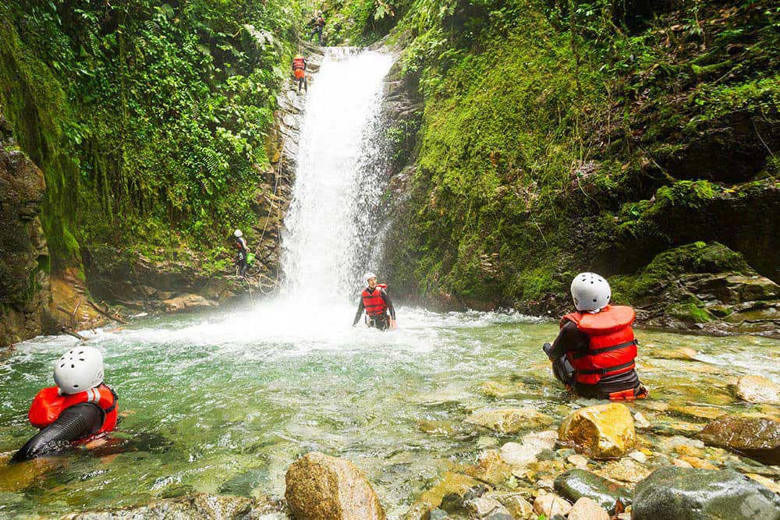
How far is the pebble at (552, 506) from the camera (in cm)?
189.3
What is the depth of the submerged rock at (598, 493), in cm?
195.0
